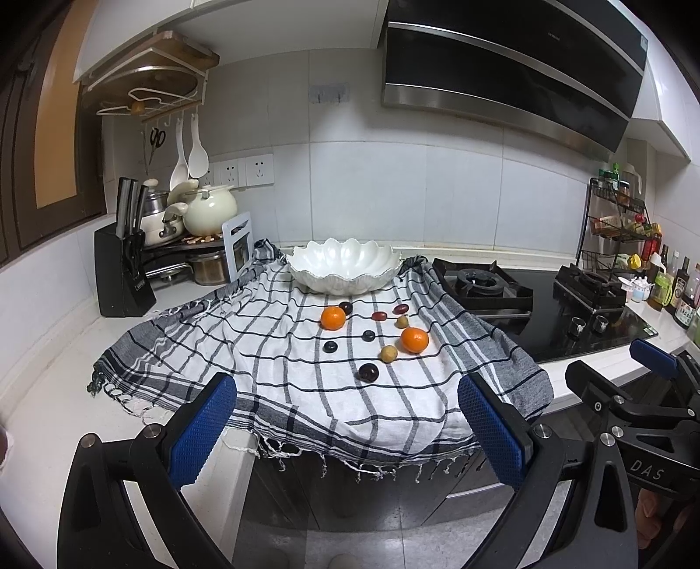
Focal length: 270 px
Work out which of the spot at pixel (x=261, y=144) and the spot at pixel (x=492, y=403) is closer to the camera. -> The spot at pixel (x=492, y=403).
Depth check: which is nearer the camera, the spot at pixel (x=190, y=197) or the spot at pixel (x=494, y=360)? -> The spot at pixel (x=494, y=360).
Guess how far the spot at pixel (x=143, y=401) is from the lens. -> 30 centimeters.
depth of the spot at pixel (x=400, y=438) -> 30 centimeters.
Depth estimate for the spot at pixel (x=518, y=331), please. -> 46 centimeters.
